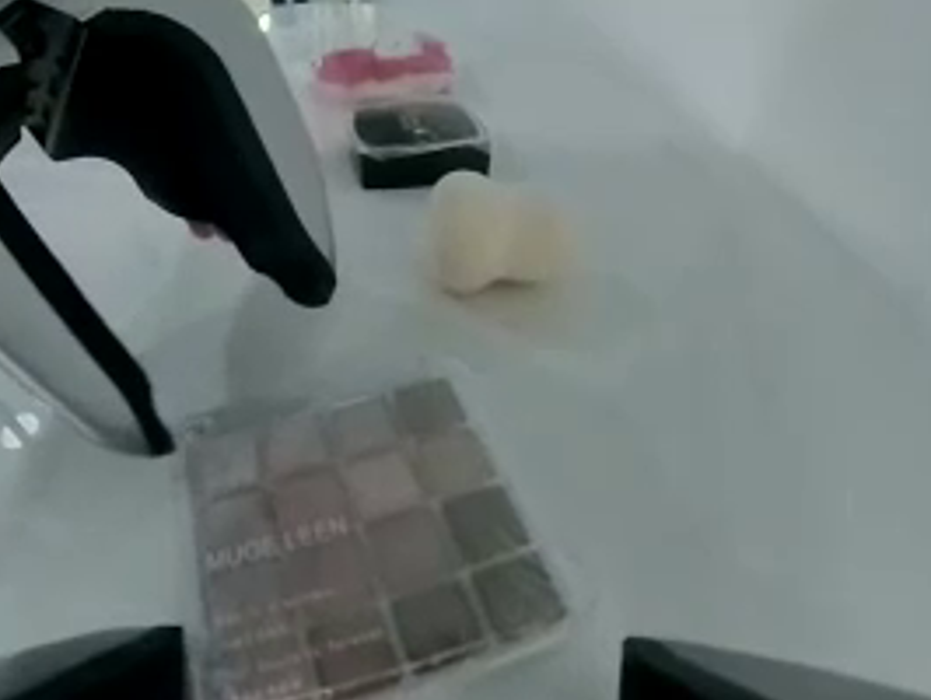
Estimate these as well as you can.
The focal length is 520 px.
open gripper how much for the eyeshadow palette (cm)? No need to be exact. 8 cm.
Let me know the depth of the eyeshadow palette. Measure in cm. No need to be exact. 12 cm.
